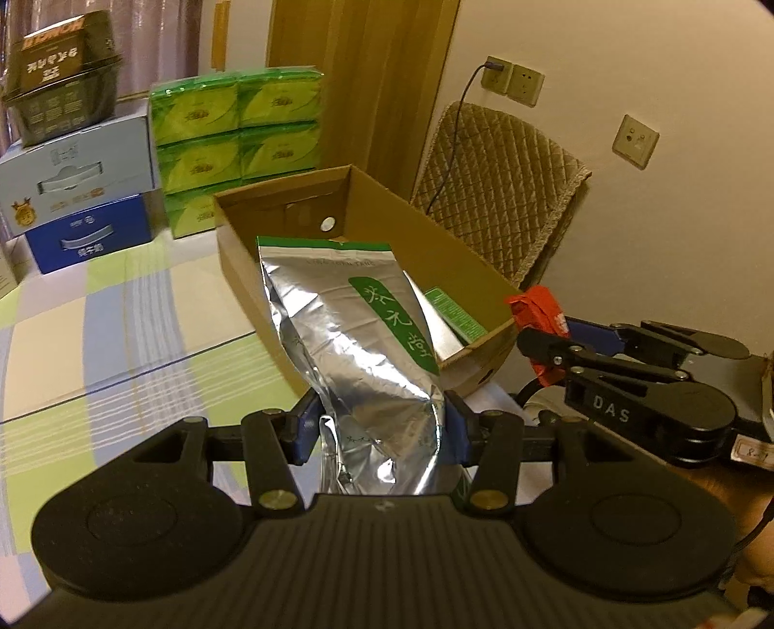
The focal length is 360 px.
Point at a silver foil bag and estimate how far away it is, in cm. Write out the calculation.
Position in the image: (348, 320)
Edges: (303, 375), (430, 339)
Apparent size = √((430 − 303)² + (375 − 339)²) = 132 px
True size ≈ 5.3 cm
Distance = focal length × true size / apparent size = 360 × 5.3 / 132 = 14.5 cm
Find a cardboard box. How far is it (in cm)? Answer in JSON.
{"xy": [342, 202], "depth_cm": 53.7}
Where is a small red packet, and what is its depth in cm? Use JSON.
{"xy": [536, 308], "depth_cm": 21.8}
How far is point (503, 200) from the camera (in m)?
0.787
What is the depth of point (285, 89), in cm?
45.5
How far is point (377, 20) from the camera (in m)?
0.635
